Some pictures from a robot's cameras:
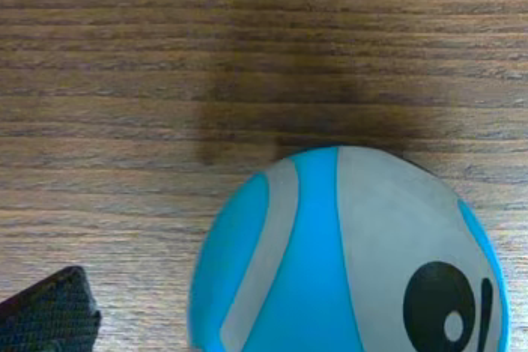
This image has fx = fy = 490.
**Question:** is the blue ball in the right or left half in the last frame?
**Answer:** Right

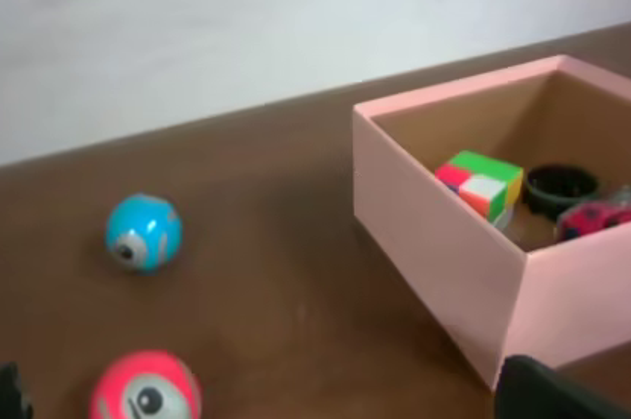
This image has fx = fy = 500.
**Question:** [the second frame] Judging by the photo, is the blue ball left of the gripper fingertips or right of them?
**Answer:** Left

